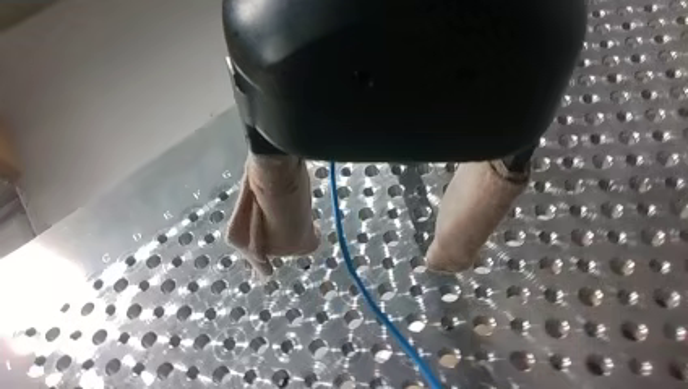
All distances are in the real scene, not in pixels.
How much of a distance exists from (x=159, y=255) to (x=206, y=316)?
0.05m

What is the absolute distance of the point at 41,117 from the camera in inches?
60.91

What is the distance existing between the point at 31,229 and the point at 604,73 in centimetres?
140.3

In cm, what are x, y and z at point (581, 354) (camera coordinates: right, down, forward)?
(9.1, 5.6, 19.3)

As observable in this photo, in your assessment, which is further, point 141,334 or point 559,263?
point 141,334

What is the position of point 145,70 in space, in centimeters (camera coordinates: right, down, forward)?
(-65.4, -44.6, 158.5)

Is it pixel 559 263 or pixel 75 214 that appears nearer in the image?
pixel 559 263

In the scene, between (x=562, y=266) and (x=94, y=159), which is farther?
(x=94, y=159)

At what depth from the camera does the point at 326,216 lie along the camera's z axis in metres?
0.26

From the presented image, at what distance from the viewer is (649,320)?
0.20 metres

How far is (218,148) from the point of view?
30.4 centimetres

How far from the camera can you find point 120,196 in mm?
299

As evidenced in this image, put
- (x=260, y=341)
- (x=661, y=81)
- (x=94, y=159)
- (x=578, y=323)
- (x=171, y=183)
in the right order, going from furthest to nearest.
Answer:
(x=94, y=159) → (x=171, y=183) → (x=661, y=81) → (x=260, y=341) → (x=578, y=323)

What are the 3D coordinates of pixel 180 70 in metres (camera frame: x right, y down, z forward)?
(-0.527, -0.436, 1.546)

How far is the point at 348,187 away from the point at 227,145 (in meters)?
0.09

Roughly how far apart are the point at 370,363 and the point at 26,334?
183 millimetres

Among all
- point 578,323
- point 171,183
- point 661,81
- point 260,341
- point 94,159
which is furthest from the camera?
point 94,159

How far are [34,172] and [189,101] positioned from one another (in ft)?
1.56

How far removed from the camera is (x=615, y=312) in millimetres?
200

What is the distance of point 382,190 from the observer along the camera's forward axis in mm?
259

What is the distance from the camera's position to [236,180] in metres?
0.29

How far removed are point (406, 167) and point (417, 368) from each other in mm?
106

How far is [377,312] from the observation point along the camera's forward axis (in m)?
0.22
